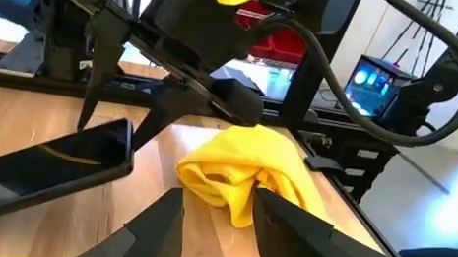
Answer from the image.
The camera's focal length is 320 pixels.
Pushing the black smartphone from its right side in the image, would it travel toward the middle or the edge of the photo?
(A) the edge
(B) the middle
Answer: A
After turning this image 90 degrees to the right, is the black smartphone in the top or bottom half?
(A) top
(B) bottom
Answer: A
